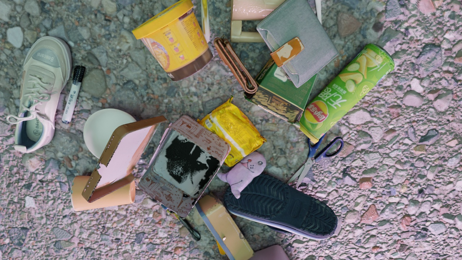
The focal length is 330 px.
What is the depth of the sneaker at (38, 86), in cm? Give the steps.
Edges: (54, 36), (22, 152)
Physical size parallel to the image plane ≈ 23.6 cm
Apparent size = √((54 - 22)² + (152 - 36)²) = 120 px
Distance from the camera = focal length × physical size / apparent size = 330 × 23.6 / 120 = 64.9 cm
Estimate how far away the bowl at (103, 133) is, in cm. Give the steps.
Edges: (127, 112), (89, 151)
Physical size parallel to the image plane ≈ 11.2 cm
Apparent size = √((127 - 89)² + (151 - 112)²) = 54 px
Distance from the camera = focal length × physical size / apparent size = 330 × 11.2 / 54 = 68.4 cm
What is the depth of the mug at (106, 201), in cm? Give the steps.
Edges: (71, 192), (135, 192)
Physical size parallel to the image plane ≈ 14.3 cm
Apparent size = 135 - 71 = 64 px
Distance from the camera = focal length × physical size / apparent size = 330 × 14.3 / 64 = 73.7 cm
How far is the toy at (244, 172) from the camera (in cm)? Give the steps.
Edges: (229, 185), (263, 155)
Physical size parallel to the image plane ≈ 9.8 cm
Apparent size = √((263 - 229)² + (185 - 155)²) = 45 px
Distance from the camera = focal length × physical size / apparent size = 330 × 9.8 / 45 = 71.9 cm
